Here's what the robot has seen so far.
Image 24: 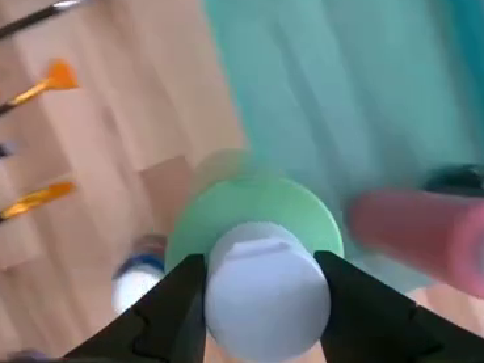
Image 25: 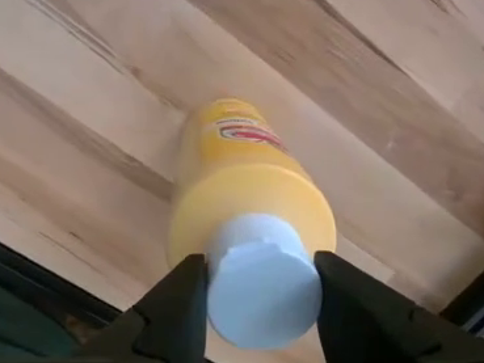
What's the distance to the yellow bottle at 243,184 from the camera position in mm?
About 113 millimeters.
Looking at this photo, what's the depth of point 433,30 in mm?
The depth is 241 millimeters.
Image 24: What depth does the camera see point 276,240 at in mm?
The camera is 91 millimeters from point 276,240.
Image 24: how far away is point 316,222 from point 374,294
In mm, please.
Around 39 millimeters, point to point.
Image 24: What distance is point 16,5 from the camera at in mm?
Roughly 303 millimeters from the viewpoint.
